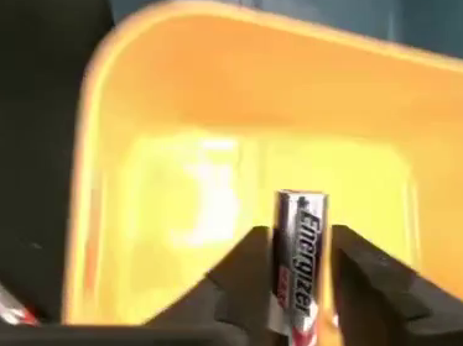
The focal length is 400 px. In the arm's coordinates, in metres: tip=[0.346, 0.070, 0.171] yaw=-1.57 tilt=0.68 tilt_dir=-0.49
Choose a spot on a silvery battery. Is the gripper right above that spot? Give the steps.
Silvery battery: at (298, 276)
Spot straight below the gripper: (294, 244)
Gap right in the image ≈ -0.006 m
Gap up in the image ≈ -0.008 m
Image right, in the arm's axes = (cos(yaw), sin(yaw)) = (cos(-1.57), sin(-1.57)) = (0.001, -1.000)
Image up, in the arm's axes = (-sin(yaw), cos(yaw)) = (1.000, 0.001)
Move = gap right · image right + gap up · image up = -0.006 · (0.001, -1.000) + (-0.008) · (1.000, 0.001) = (-0.008, 0.006) m
New position = tip + move = (0.346, 0.070) + (-0.008, 0.006) = (0.338, 0.076) m
Length of the move = √((-0.008)² + 0.006²) = 0.010 m
Lined up (within 0.02 m)? 0.010 < 0.02, so yes
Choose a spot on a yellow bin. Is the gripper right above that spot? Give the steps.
Yellow bin: at (141, 174)
Spot straight below the gripper: (294, 244)
Gap right in the image ≈ -0.030 m
Gap up in the image ≈ 0.048 m
Image right, in the arm's axes = (cos(yaw), sin(yaw)) = (cos(-1.57), sin(-1.57)) = (0.001, -1.000)
Image up, in the arm's axes = (-sin(yaw), cos(yaw)) = (1.000, 0.001)
Move = gap right · image right + gap up · image up = -0.030 · (0.001, -1.000) + 0.048 · (1.000, 0.001) = (0.048, 0.030) m
New position = tip + move = (0.346, 0.070) + (0.048, 0.030) = (0.394, 0.100) m
Length of the move = √(0.048² + 0.030²) = 0.057 m
Lined up (within 0.02 m)? 0.057 ≥ 0.02, so no
